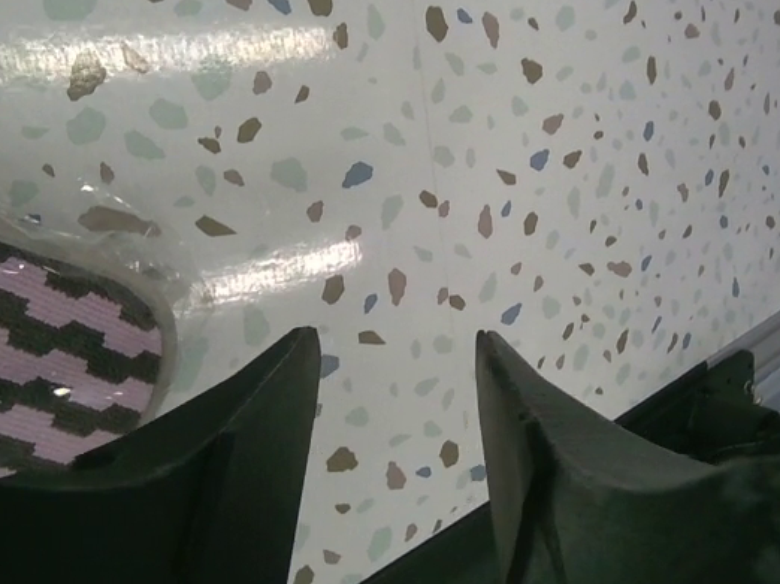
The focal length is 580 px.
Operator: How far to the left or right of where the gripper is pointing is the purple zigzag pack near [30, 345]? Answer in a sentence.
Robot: The lateral shift required before the jaws line up with the purple zigzag pack near [30, 345] is 11.5cm to the left.
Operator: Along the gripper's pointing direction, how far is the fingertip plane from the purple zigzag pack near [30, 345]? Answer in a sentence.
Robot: The forward offset of the purple zigzag pack near [30, 345] from the gripper's fingertips along the gripper's axis is 1.6cm.
